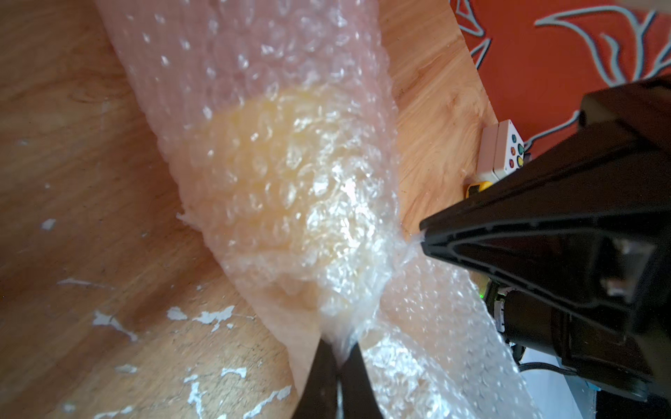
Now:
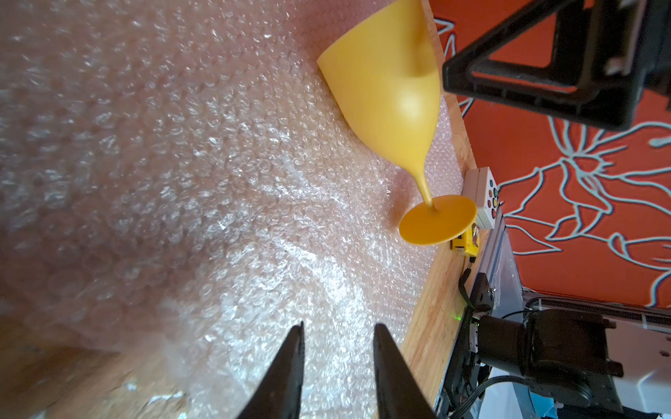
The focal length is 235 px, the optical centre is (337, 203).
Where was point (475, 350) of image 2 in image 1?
[501, 329]
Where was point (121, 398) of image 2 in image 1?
out of view
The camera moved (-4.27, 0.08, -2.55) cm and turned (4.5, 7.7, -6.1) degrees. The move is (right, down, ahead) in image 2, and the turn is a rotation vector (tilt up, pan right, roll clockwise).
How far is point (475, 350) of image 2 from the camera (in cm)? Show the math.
In image 1: (501, 329)
Lens distortion: small, but non-square pixels can throw off triangulation
Estimated depth: about 33.5 cm
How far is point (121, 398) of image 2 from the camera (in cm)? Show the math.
In image 1: out of view, so can't triangulate
Estimated depth: about 10.1 cm
